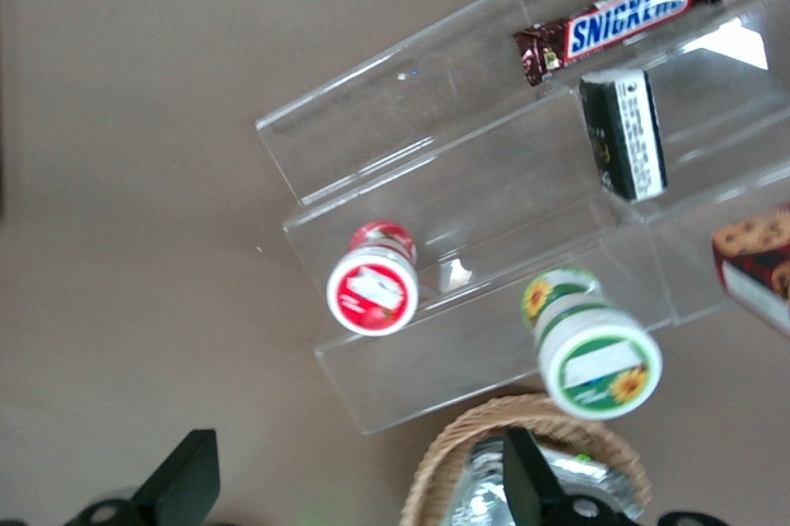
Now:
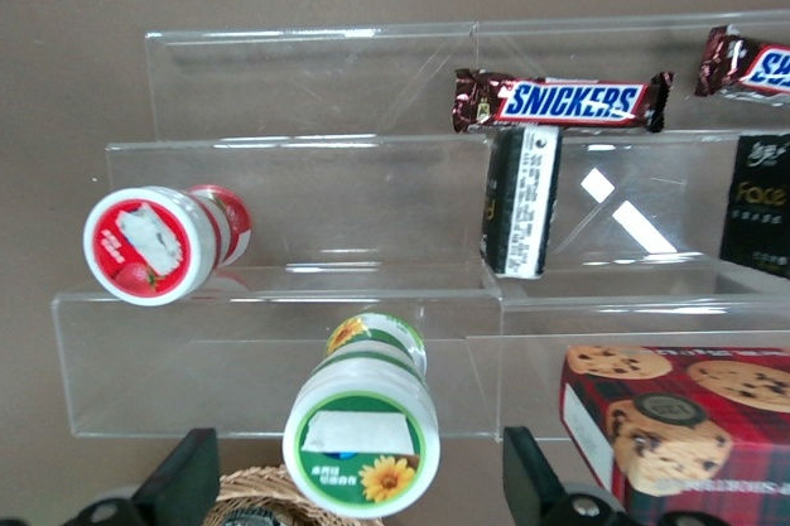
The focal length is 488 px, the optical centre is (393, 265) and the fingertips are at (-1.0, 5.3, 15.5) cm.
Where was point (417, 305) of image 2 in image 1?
[577, 252]
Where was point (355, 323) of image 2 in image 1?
[540, 284]
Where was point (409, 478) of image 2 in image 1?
[644, 378]
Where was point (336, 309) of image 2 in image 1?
[519, 279]
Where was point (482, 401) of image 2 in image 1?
[654, 300]
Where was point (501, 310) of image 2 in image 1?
[645, 229]
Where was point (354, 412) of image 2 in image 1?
[591, 353]
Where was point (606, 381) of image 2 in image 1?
[760, 256]
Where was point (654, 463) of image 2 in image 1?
out of view
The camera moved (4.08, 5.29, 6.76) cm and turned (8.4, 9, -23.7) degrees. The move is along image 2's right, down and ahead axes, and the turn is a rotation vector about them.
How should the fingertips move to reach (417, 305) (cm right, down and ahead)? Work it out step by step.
Match in image 1: (577, 252)
Lens distortion: small
With the camera's turn undone = (577, 252) rotated by (-8.4, -9, 23.7) degrees = (474, 379)
Parallax in y = 379 - 305 = 74 px
Pixels from centre = 379 - 265 = 114 px
Depth = (focal length * move down - pixels from centre * move ahead) / parallax = (488 * 5.29 - 114 * 6.76) / 74 = (2581.52 - 770.64) / 74 = 1810.88 / 74 = 24.5 cm
Right of the camera = (x - centre x) * depth / focal length = (417 - 393) * 24.5 / 488 = 1.2 cm
Down from the camera = (y - centre y) * depth / focal length = (305 - 265) * 24.5 / 488 = 2.0 cm
Offset = (right, down, depth) - fingertips = (1.2, 2.0, 24.5) - (-1.0, 5.3, 15.5) = (2.2, -3.3, 9.0) cm
Between the fingers? no
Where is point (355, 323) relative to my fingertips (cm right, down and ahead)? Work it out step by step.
Match in image 1: (540, 284)
Lens distortion: small
With the camera's turn undone = (540, 284) rotated by (-8.4, -9, 23.7) degrees = (430, 395)
Parallax in x = 430 - 355 = 75 px
Pixels from centre = 430 - 393 = 37 px
Depth = (focal length * move right - pixels from centre * move ahead) / parallax = (488 * 4.08 - 37 * 6.76) / 75 = (1991.04 - 250.12) / 75 = 1740.92 / 75 = 23.2 cm
Right of the camera = (x - centre x) * depth / focal length = (355 - 393) * 23.2 / 488 = -1.8 cm
Down from the camera = (y - centre y) * depth / focal length = (323 - 265) * 23.2 / 488 = 2.8 cm
Offset = (right, down, depth) - fingertips = (-1.8, 2.8, 23.2) - (-1.0, 5.3, 15.5) = (-0.8, -2.5, 7.7) cm
Between the fingers? no
